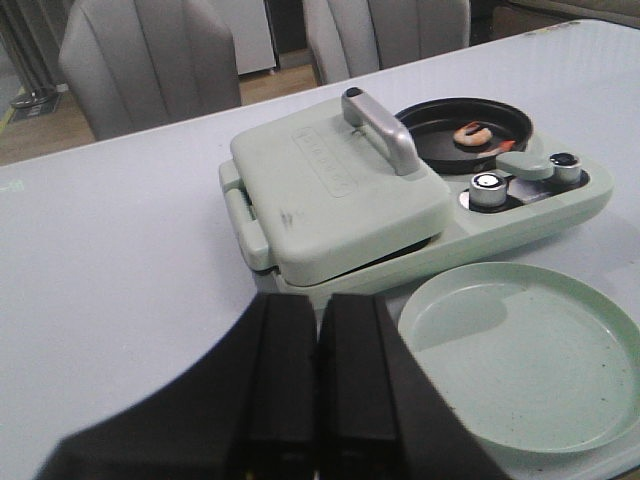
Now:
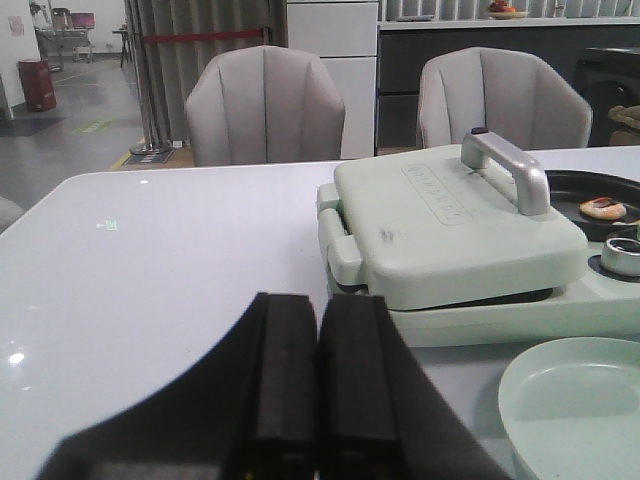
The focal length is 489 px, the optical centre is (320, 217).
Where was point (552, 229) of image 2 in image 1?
[422, 187]
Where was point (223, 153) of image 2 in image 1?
[115, 105]
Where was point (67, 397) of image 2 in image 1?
[30, 427]
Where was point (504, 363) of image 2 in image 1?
[401, 301]
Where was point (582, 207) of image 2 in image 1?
[456, 136]
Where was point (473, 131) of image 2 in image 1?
[348, 93]
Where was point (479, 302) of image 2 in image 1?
[373, 261]
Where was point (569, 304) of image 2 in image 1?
[445, 245]
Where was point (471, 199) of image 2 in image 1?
[355, 164]
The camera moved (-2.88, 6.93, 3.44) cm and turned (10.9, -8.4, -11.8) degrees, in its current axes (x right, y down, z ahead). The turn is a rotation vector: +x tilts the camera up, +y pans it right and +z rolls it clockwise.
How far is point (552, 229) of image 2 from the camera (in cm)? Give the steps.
In image 1: (422, 187)
Lens distortion: small
Without the rotation = (422, 187) rotated by (-10.9, 8.4, 11.8) degrees = (495, 311)
Parallax in y = 311 - 229 = 82 px
Pixels from centre = 311 - 217 = 94 px
Depth = (focal length × move down - pixels from centre × move ahead) / parallax = (489 × 6.93 - 94 × 3.44) / 82 = (3388.77 - 323.36) / 82 = 3065.41 / 82 = 37.4 cm
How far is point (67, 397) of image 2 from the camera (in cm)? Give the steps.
In image 1: (30, 427)
Lens distortion: small
Without the rotation = (30, 427) rotated by (-10.9, 8.4, 11.8) degrees = (53, 464)
Parallax in y = 464 - 397 = 67 px
Pixels from centre = 464 - 217 = 247 px
Depth = (focal length × move down - pixels from centre × move ahead) / parallax = (489 × 6.93 - 247 × 3.44) / 67 = (3388.77 - 849.68) / 67 = 2539.09 / 67 = 37.9 cm
